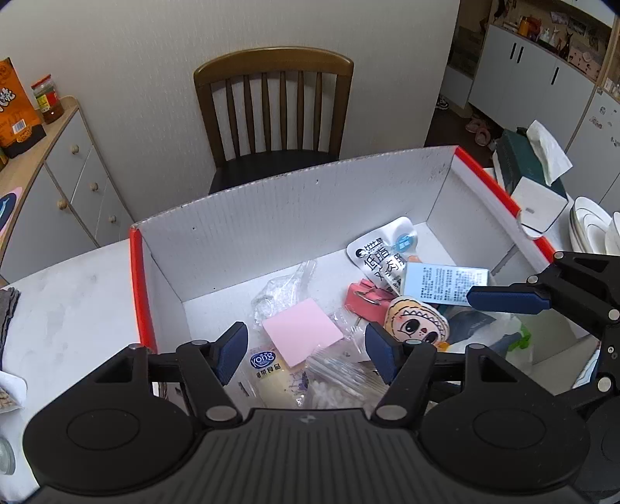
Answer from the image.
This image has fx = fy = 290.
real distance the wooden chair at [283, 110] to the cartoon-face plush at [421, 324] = 85 centimeters.
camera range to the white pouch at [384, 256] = 27 centimeters.
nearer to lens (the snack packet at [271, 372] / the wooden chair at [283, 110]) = The snack packet.
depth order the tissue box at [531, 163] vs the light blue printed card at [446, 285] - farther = The tissue box.
